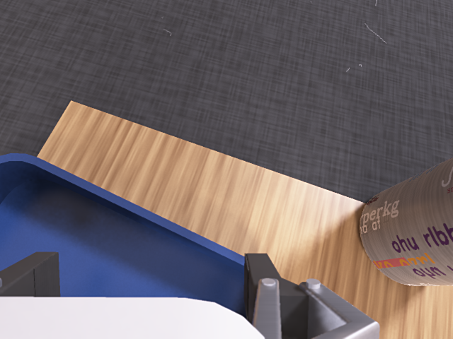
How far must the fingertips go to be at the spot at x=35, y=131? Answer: 142 mm
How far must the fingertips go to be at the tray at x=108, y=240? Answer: 66 mm
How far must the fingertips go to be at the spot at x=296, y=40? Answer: 228 mm
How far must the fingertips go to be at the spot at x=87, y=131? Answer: 125 mm
